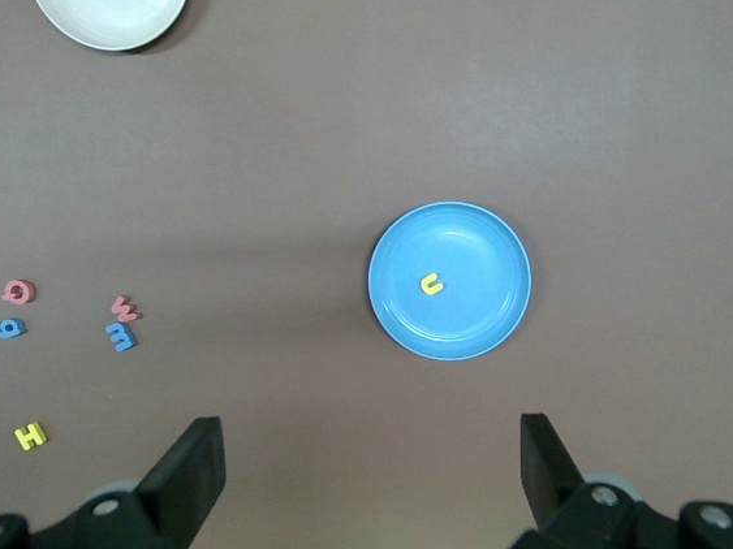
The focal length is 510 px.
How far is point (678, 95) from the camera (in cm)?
59.6
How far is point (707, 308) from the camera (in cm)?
62.8
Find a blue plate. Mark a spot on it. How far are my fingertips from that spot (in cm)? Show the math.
Where the fingertips would meet: at (373, 422), depth ≈ 16.4 cm
Blue plate: at (448, 268), depth ≈ 63.0 cm
Ahead = object depth − fingertip depth = 63.0 − 16.4 = 46.6 cm
Right of the fingertips ≈ 6.3 cm
Down from the fingertips ≈ -2.3 cm
Straight-line distance = √(ahead² + right² + down²) = √(46.6² + 6.3² + (-2.3)²) = 47.1 cm
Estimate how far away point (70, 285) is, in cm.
66.1
